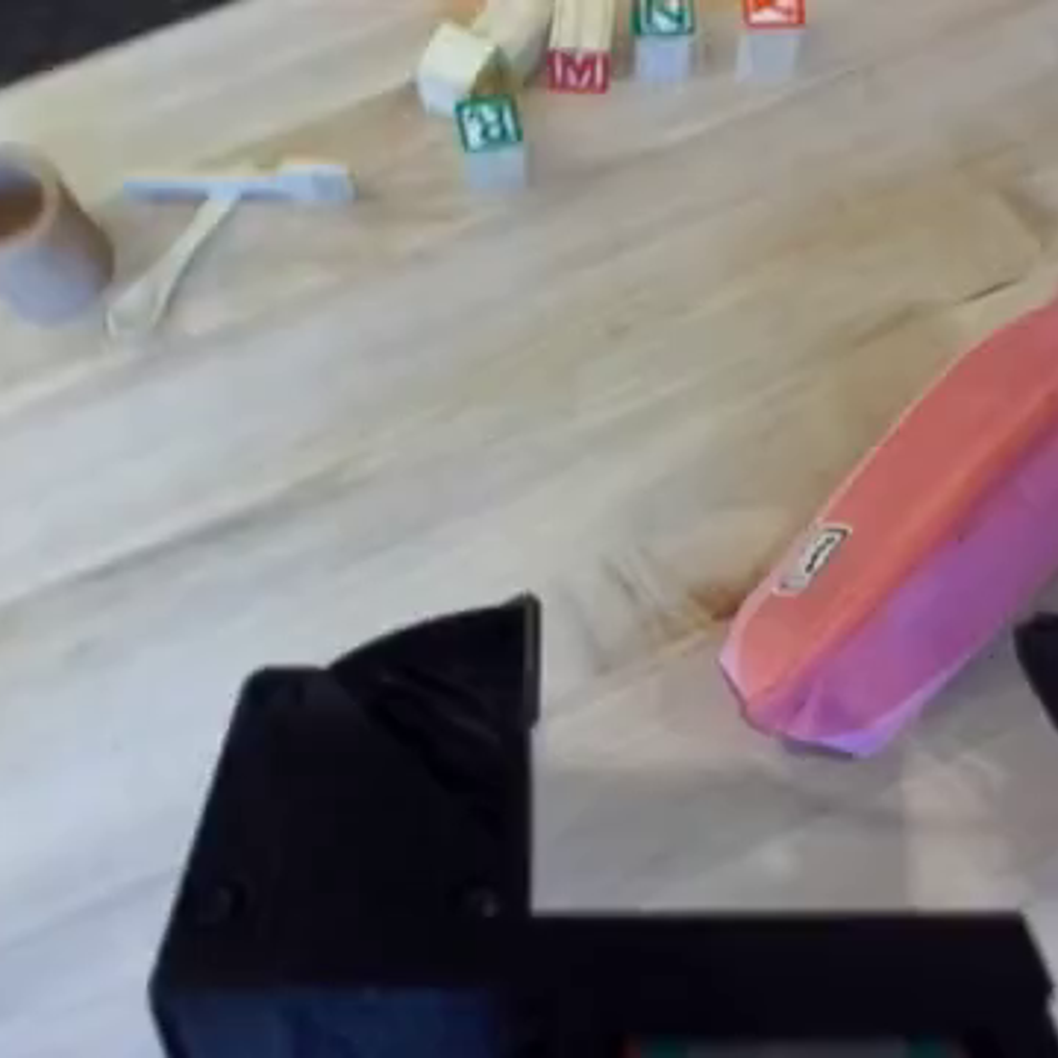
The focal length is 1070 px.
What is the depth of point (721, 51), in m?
0.526
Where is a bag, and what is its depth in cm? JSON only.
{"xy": [944, 512], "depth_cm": 39.0}
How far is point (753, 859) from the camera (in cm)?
43.6
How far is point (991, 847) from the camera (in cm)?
43.6
